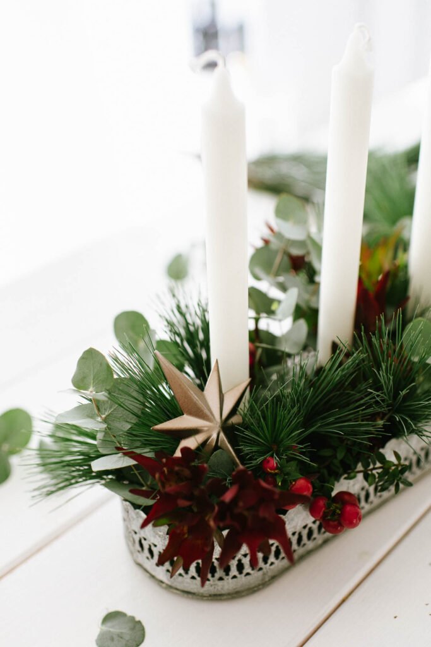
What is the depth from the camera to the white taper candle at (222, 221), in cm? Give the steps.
Edges: (216, 53), (224, 392)
Physical span parallel to the image plane ≈ 17.4 cm
Apparent span = √((224 - 216)² + (392 - 53)²) = 339 px
Focal length ≈ 580 px
Distance = focal length × physical span / apparent span = 580 × 17.4 / 339 = 29.8 cm
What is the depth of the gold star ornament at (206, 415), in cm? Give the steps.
Edges: (155, 351), (240, 465)
Physical span parallel to the image plane ≈ 7.7 cm
Apparent span = √((240 - 155)² + (465 - 351)²) = 142 px
Distance = focal length × physical span / apparent span = 580 × 7.7 / 142 = 31.5 cm
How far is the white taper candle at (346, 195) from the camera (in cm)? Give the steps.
Edges: (356, 27), (335, 342)
Physical span parallel to the image plane ≈ 18.3 cm
Apparent span = √((356 - 335)² + (342 - 27)²) = 316 px
Distance = focal length × physical span / apparent span = 580 × 18.3 / 316 = 33.6 cm
